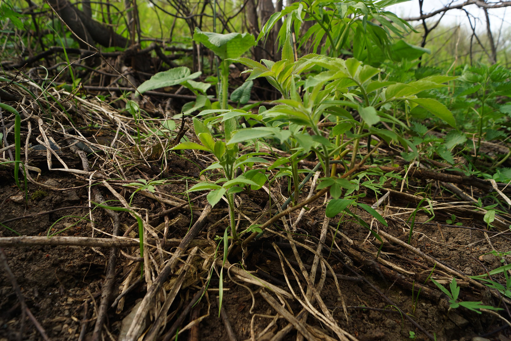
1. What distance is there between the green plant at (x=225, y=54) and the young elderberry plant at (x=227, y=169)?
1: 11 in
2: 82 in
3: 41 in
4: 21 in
4
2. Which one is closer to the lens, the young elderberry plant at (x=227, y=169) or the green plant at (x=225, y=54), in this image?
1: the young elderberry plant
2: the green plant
1
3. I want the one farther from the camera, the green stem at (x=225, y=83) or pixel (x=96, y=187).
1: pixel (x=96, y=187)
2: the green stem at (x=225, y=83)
2
